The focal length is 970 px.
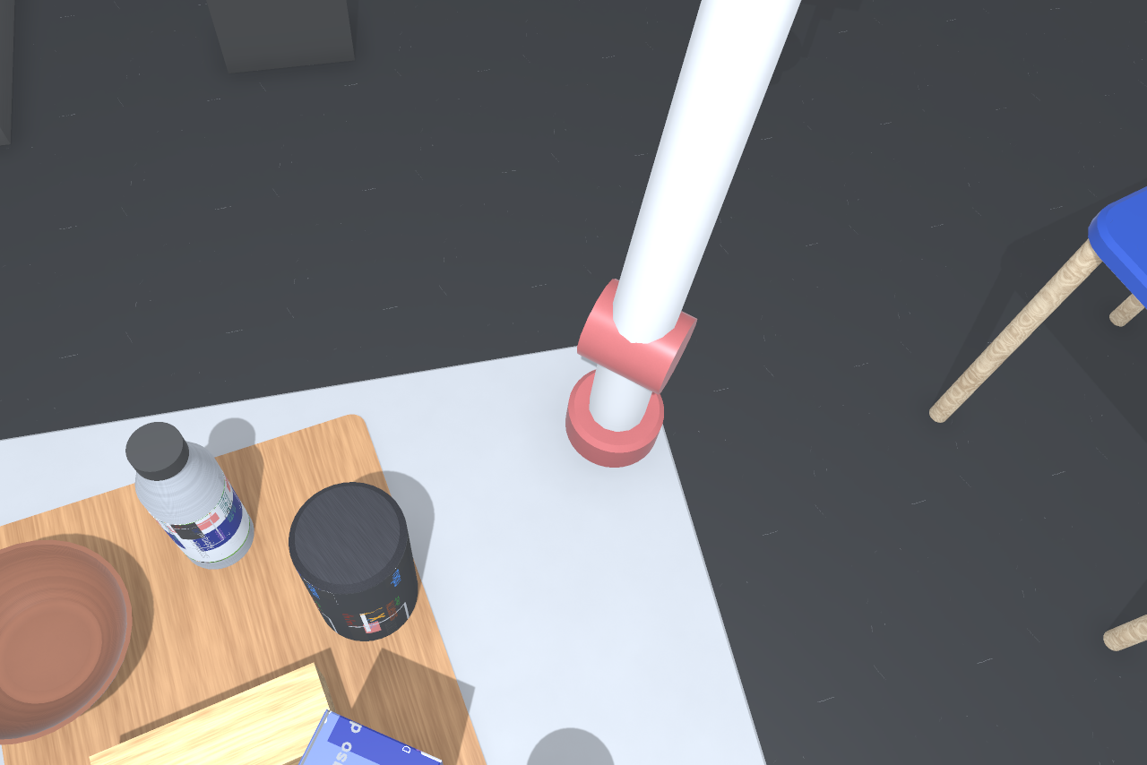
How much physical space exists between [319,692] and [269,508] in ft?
0.497

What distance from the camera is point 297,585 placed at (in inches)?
25.71

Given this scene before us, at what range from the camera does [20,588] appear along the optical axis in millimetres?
623

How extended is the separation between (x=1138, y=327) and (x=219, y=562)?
148.0 centimetres

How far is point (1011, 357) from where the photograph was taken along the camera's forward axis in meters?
1.514

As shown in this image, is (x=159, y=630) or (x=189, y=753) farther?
(x=159, y=630)

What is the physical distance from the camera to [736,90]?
434 mm

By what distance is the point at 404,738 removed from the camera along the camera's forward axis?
61.4cm

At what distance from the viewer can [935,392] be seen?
147.3cm

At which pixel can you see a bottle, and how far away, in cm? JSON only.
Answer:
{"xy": [189, 496], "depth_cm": 55.7}

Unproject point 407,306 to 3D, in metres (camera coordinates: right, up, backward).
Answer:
(-0.250, 0.114, -1.462)

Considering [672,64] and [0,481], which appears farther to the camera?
[672,64]

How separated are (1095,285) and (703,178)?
1371mm

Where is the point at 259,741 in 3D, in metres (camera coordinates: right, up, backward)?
(-0.181, -0.207, -0.561)

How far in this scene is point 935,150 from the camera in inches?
67.10

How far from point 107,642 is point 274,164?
1094mm

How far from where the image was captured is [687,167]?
474 millimetres
